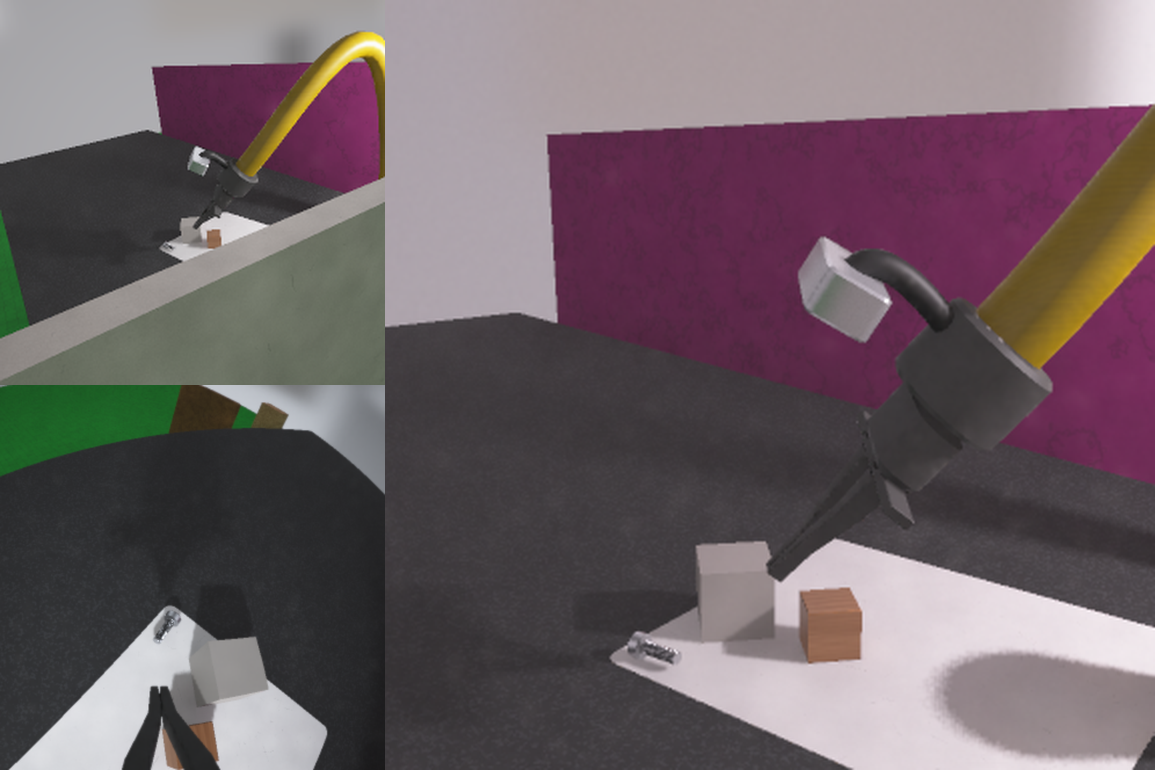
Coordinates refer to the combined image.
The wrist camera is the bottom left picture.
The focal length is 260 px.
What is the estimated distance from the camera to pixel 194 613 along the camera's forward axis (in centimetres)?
25.3

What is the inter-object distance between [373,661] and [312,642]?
140mm

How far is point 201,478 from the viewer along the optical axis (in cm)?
40.5

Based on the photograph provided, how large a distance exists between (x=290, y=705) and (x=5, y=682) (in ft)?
0.87

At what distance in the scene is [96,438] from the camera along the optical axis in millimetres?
1840

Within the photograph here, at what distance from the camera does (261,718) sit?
21.4 centimetres

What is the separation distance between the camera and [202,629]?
246 millimetres

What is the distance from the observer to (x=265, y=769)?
0.19m

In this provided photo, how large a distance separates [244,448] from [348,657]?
486 mm

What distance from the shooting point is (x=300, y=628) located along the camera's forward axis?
29.3 cm

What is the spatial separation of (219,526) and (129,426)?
2338mm

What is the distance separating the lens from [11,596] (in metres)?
0.20

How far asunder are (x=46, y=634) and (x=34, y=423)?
2.55 metres

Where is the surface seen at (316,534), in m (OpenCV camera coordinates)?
(0.226, -0.079, 0.433)

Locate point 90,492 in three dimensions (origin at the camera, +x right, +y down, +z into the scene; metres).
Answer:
(-0.128, -0.114, 0.307)

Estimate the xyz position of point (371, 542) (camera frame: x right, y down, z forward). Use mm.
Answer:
(447, -90, 536)

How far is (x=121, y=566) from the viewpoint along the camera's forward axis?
0.841 feet
